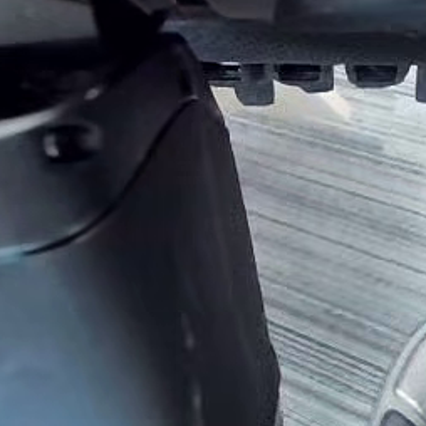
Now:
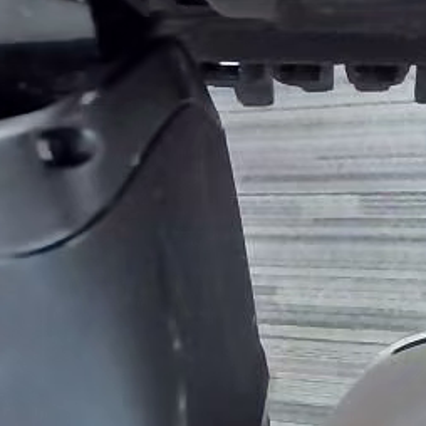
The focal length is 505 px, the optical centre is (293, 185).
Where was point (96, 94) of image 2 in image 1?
on the gripper
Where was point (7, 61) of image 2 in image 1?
on the gripper
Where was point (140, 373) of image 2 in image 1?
moved
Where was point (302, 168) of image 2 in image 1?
hidden
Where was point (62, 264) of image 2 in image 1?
moved
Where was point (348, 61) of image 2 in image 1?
on the gripper
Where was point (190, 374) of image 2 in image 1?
on the gripper
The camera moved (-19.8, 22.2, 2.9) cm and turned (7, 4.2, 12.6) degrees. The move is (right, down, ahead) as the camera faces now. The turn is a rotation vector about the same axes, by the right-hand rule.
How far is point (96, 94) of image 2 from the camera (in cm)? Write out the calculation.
Same point in image 1: it moves with the camera, so can't triangulate
Depth by eye ~ 5.0 cm
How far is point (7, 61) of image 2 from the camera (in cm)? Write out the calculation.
Same point in image 1: it moves with the camera, so can't triangulate
Depth by eye ~ 5.5 cm
